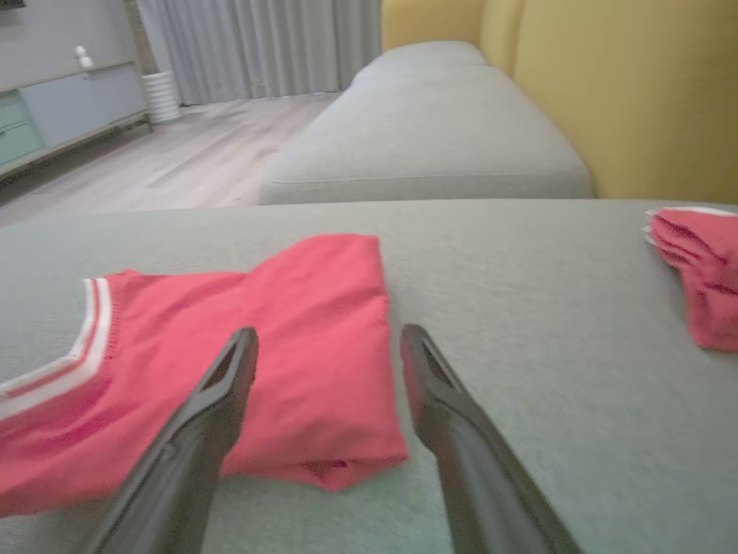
> Give me the range from the camera to pixel (164, 21). In cm, please. Number only.
337.7
> camera to pixel (349, 363) distance pls
In cm, please. Number only.
18.5
> Which of pixel (246, 190) and pixel (350, 395) is at the greater distance from the camera?
pixel (246, 190)
> Pixel (556, 86) is less than 200 centimeters from camera, true?
Yes.
> Would pixel (686, 398) be more than 50 centimeters from the camera in this shot?
No.
> What's the depth of pixel (257, 288) in this frame? In cm, please. Number only.
24.3
